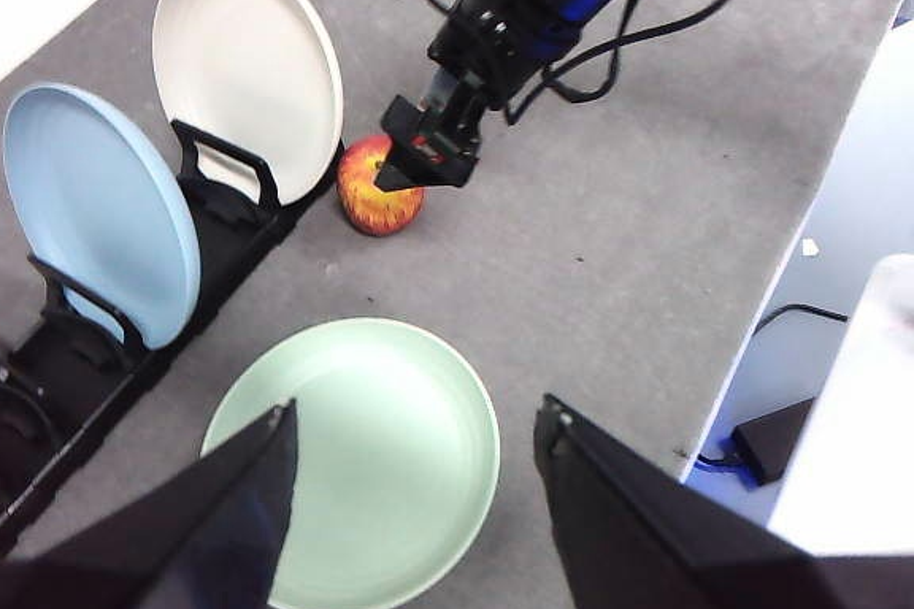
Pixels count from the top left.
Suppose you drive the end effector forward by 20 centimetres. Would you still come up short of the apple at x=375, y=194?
Yes
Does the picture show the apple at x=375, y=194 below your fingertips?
No
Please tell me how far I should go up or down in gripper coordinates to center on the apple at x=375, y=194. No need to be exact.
6 centimetres down
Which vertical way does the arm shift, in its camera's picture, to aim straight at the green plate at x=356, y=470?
Down
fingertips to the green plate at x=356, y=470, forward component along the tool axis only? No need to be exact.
30 centimetres
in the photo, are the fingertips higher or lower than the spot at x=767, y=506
Higher
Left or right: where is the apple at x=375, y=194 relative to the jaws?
Left
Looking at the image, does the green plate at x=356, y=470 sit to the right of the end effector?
No
